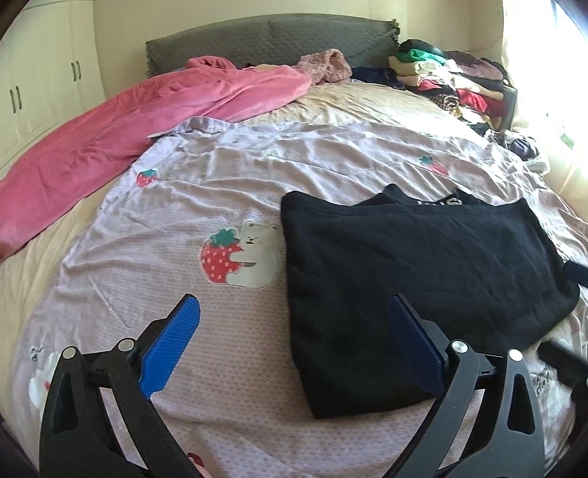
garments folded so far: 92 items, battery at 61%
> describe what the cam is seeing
A black garment is spread on a bed with a strawberry-print sheet, with black and blue grippers in the foreground, a pink cover on the left and a pile of folded clothes at the back right.
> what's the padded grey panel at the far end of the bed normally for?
leaning or resting against in bed
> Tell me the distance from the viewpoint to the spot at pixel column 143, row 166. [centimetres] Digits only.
42.7
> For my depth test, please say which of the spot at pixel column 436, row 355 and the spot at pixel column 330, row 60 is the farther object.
spot at pixel column 330, row 60
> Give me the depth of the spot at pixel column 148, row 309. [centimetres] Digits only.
19.4
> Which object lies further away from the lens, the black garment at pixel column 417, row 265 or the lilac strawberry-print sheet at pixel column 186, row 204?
lilac strawberry-print sheet
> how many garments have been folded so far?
92 items
